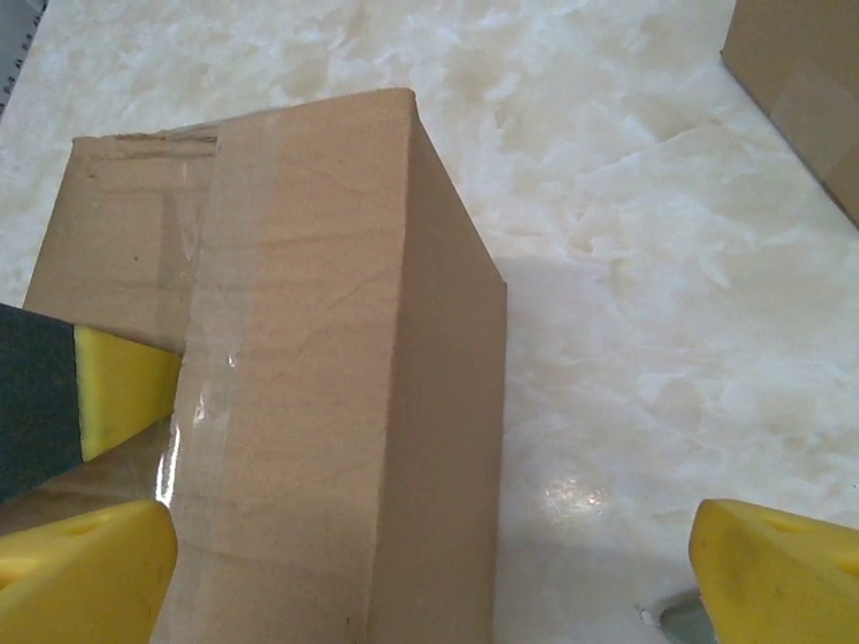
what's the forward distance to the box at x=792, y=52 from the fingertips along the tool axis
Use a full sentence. In the gripper's forward direction, the gap from the tips to the box at x=792, y=52 measures 19.5 cm.
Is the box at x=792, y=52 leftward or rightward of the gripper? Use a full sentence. To grasp the box at x=792, y=52, the jaws have to slide right.
